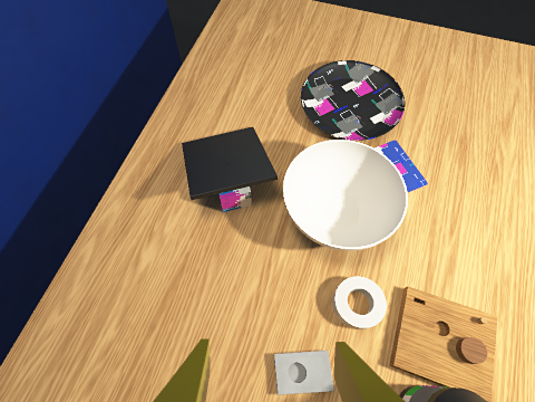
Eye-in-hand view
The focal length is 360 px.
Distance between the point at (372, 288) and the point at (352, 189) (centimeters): 14.4
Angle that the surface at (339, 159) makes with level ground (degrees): 57
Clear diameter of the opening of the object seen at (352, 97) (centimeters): 16.2
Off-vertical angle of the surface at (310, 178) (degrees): 43
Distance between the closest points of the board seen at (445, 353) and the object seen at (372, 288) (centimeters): 2.1
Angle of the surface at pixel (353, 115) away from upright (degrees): 90
